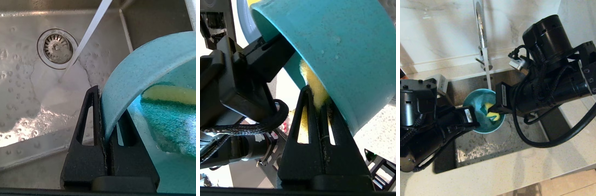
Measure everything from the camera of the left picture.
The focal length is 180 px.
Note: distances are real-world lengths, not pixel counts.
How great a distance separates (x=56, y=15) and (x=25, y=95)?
0.251m

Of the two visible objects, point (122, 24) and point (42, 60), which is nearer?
point (42, 60)

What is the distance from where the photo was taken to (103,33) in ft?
1.872

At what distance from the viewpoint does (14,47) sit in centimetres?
44.3

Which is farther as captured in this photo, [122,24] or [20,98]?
[122,24]

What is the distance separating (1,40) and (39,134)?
26.0 cm

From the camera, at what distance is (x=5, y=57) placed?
429 millimetres

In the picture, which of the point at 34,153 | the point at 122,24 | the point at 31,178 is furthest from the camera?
the point at 122,24

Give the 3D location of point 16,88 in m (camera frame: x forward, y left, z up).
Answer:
(0.434, 0.208, 0.024)

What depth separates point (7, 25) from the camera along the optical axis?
43.9 centimetres

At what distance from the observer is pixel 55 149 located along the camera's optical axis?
442mm

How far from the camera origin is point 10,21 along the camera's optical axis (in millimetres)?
445

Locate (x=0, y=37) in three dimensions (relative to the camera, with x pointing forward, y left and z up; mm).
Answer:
(429, 248, 154)

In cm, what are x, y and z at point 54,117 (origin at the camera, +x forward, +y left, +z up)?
(46.9, 11.9, -5.3)

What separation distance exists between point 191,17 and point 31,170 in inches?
19.19

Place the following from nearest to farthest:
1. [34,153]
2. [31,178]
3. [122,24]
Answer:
1. [31,178]
2. [34,153]
3. [122,24]

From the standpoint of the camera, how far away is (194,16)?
417mm

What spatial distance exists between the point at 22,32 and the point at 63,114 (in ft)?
0.808

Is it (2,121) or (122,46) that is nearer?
(2,121)

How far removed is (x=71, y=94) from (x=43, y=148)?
16.5 cm

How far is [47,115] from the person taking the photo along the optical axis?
0.462 m

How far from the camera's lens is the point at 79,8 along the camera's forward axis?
0.515m

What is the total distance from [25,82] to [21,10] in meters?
0.185
